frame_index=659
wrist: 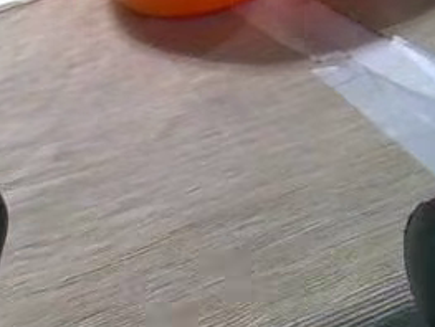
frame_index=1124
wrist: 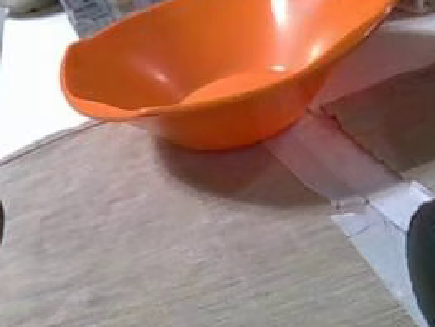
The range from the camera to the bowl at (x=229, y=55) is 46 cm.
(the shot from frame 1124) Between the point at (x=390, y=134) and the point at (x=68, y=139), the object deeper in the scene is the point at (x=68, y=139).
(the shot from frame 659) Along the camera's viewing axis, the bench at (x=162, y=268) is 21 cm out.
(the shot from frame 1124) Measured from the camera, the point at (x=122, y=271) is 32 cm away.
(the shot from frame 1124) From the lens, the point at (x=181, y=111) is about 31 cm away.
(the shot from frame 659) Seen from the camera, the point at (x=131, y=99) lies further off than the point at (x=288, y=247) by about 9 cm.
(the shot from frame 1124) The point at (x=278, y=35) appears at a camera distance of 45 cm.
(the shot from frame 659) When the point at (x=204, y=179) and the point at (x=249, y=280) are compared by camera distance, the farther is the point at (x=204, y=179).
